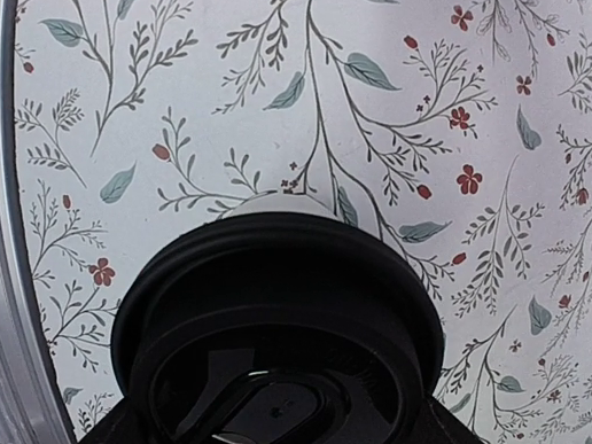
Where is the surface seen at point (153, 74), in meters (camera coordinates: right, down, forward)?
(-0.076, -0.080, 0.191)

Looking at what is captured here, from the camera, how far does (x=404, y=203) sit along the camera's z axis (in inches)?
8.44

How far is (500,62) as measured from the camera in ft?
0.63

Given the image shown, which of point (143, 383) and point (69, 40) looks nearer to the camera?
point (143, 383)

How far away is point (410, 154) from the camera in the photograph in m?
0.21

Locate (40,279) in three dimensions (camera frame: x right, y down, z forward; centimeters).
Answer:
(-17.1, 3.9, 22.2)

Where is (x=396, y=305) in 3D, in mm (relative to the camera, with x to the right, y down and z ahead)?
(23, 19, 87)

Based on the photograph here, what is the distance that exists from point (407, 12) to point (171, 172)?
15.7cm

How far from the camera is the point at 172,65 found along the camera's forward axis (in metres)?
0.19

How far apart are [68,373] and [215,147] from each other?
0.667ft

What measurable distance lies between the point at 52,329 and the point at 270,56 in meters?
0.23

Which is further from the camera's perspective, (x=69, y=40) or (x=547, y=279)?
(x=547, y=279)

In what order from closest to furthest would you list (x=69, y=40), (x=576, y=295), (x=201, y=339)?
(x=201, y=339) < (x=69, y=40) < (x=576, y=295)

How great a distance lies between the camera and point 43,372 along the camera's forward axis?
24.4 cm

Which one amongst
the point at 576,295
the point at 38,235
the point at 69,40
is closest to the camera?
the point at 69,40

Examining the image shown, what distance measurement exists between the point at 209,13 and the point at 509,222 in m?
0.21

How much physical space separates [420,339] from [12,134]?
0.25 m

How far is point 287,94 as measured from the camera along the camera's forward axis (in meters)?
0.20

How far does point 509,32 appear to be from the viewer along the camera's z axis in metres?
0.19

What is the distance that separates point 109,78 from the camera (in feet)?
0.62

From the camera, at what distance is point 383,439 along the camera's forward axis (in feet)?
0.30

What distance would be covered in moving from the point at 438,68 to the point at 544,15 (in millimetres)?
87
